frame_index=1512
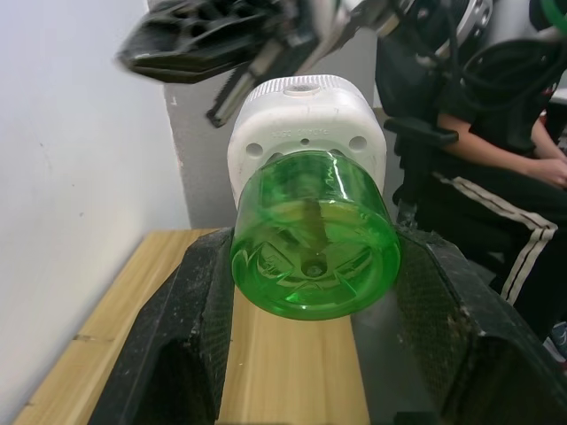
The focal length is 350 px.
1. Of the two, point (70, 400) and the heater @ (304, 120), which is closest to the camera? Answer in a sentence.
The nearer one is the heater @ (304, 120).
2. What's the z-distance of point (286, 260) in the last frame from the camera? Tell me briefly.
About 87 mm.
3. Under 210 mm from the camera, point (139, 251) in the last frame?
no
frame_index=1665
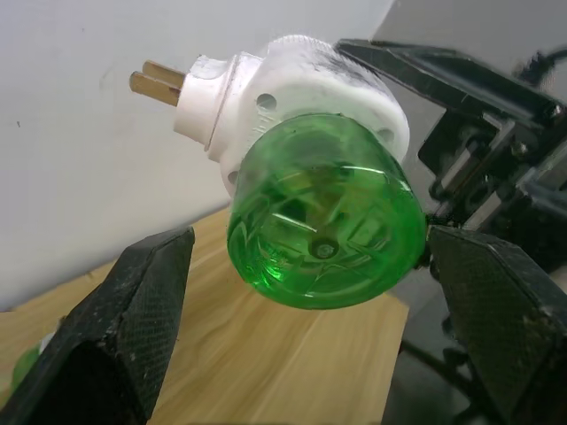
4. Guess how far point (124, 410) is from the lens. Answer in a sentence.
I'd estimate 63 mm.
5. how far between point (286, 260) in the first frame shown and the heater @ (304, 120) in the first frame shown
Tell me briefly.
Around 42 mm.
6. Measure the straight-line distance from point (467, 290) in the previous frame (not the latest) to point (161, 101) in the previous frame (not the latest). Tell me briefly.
Just about 760 mm.
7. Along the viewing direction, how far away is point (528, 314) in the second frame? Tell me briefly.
63 mm.
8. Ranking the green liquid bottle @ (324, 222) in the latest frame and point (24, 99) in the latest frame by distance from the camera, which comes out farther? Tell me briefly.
Looks like point (24, 99) in the latest frame.
